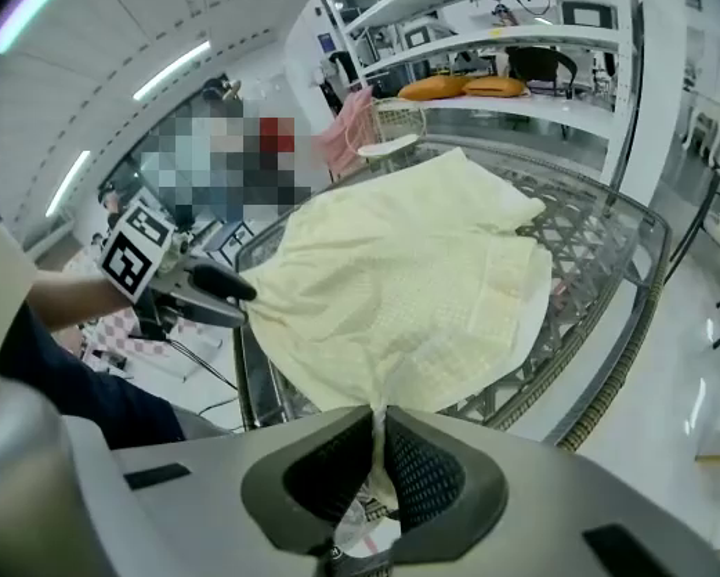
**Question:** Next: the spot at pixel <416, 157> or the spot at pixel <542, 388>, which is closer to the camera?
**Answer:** The spot at pixel <542, 388>.

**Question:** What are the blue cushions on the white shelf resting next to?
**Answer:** The cushions on the white shelf are orange, not blue, and they are next to a dark chair-like object.

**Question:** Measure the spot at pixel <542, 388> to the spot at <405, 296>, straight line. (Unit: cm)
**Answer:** 14.9 centimeters.

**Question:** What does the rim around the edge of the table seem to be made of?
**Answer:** It seems to be made of woven wicker or rattan.

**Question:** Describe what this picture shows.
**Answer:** Two grippers, one of them held by a person, grasp a pale yellow piece of fabric over a glass-topped table in a bright room with white shelves.

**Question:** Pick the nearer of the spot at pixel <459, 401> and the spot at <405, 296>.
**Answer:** The spot at pixel <459, 401>.

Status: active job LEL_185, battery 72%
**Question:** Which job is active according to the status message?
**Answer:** LEL_185

